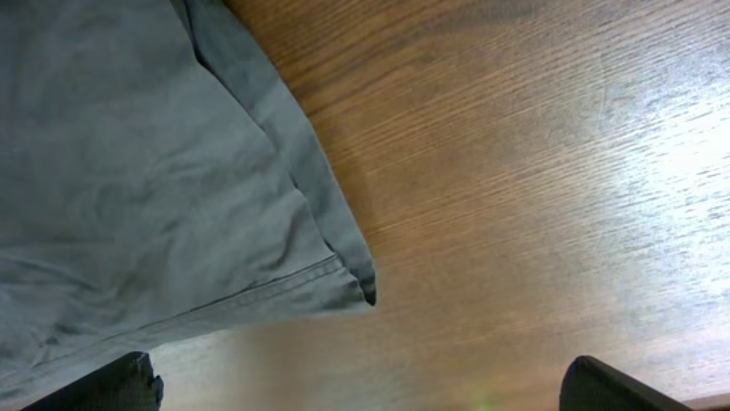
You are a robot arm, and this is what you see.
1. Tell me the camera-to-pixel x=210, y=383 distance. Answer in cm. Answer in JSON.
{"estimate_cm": 35.0}
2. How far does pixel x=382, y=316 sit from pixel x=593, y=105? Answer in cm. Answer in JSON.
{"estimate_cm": 17.5}
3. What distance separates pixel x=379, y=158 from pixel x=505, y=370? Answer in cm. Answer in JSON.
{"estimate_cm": 18.8}
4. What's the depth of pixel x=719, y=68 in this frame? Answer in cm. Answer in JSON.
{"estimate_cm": 18.8}
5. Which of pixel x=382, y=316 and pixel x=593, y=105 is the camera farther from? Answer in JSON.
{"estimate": "pixel x=382, y=316"}
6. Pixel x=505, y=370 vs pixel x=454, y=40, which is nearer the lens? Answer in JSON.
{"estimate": "pixel x=454, y=40"}
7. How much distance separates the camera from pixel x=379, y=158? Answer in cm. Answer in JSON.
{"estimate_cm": 22.6}
